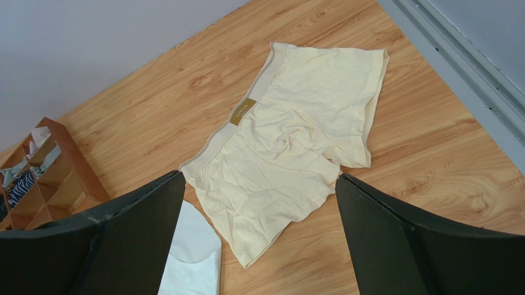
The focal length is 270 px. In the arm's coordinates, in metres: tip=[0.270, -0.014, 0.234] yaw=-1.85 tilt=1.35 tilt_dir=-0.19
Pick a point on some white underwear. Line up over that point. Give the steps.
White underwear: pixel (261, 173)
Spot straight below the gripper: (329, 230)
Error right in the picture: about -0.091 m
Error up in the picture: about 0.089 m
Picture right, in the arm's axes = (cos(yaw), sin(yaw)) = (cos(-1.85), sin(-1.85)) = (-0.276, -0.961)
Picture up, in the arm's axes = (-sin(yaw), cos(yaw)) = (0.961, -0.276)
Move = error right * picture right + error up * picture up = -0.091 * (-0.276, -0.961) + 0.089 * (0.961, -0.276) = (0.111, 0.063) m
Target = tip + move = (0.270, -0.014) + (0.111, 0.063) = (0.381, 0.049) m
Distance to move = sqrt(0.111^2 + 0.063^2) = 0.128 m
Lined up before moving (within 0.02 m)? 0.128 >= 0.02, so no
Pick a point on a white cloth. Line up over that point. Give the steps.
White cloth: pixel (192, 269)
Spot straight below the gripper: (329, 230)
Error right in the picture: about -0.205 m
Error up in the picture: about -0.044 m
Picture right, in the arm's axes = (cos(yaw), sin(yaw)) = (cos(-1.85), sin(-1.85)) = (-0.276, -0.961)
Picture up, in the arm's axes = (-sin(yaw), cos(yaw)) = (0.961, -0.276)
Move = error right * picture right + error up * picture up = -0.205 * (-0.276, -0.961) + (-0.044) * (0.961, -0.276) = (0.014, 0.209) m
Target = tip + move = (0.270, -0.014) + (0.014, 0.209) = (0.284, 0.195) m
Distance to move = sqrt(0.014^2 + 0.209^2) = 0.209 m
Lined up before moving (within 0.02 m)? 0.209 >= 0.02, so no
